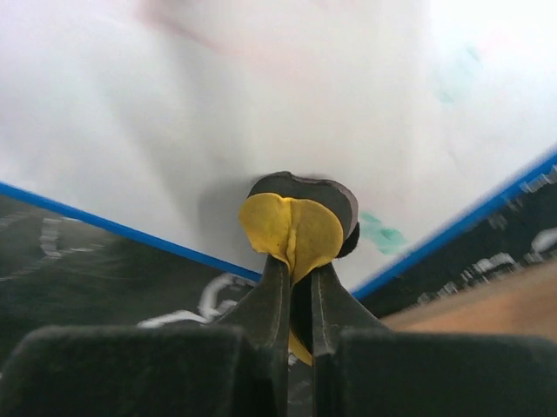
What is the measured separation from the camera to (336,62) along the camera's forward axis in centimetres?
15.7

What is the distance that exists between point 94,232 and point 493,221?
0.655 feet

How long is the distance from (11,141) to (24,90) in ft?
0.06

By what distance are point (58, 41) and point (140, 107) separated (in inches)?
1.26

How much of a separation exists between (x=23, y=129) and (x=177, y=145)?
2.05 inches

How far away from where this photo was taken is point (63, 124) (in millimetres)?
142

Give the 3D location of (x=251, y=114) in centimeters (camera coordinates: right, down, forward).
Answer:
(-1.0, -3.8, 15.5)

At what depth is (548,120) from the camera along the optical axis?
19.1 cm

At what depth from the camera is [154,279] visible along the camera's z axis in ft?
0.55

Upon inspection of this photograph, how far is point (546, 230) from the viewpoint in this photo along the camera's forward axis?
0.21 meters

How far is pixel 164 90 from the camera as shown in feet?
0.48

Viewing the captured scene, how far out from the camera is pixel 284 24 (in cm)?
14.8

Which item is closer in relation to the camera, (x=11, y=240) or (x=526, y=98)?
(x=11, y=240)

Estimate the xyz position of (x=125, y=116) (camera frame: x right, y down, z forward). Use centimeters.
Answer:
(-5.7, -3.4, 14.5)

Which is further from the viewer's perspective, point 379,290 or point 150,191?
point 379,290

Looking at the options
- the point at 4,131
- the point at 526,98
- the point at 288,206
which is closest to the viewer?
the point at 288,206

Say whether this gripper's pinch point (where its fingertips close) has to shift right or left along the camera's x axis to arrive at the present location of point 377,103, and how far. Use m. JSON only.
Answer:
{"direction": "right", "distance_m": 0.040}

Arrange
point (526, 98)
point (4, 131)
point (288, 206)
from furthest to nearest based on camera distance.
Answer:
point (526, 98), point (4, 131), point (288, 206)

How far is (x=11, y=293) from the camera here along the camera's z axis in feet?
0.51

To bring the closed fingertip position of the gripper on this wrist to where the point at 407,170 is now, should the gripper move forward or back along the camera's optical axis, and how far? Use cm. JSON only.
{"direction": "forward", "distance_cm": 3.1}

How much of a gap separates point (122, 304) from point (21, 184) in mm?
61

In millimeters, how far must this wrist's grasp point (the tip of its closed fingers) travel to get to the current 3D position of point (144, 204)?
62

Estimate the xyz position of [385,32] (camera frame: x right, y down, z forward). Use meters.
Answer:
(0.046, -0.075, 0.157)

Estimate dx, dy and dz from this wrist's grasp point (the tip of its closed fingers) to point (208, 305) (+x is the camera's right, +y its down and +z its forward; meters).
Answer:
(-0.036, 0.026, 0.028)

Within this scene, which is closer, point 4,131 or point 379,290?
point 4,131

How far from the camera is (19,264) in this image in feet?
0.50
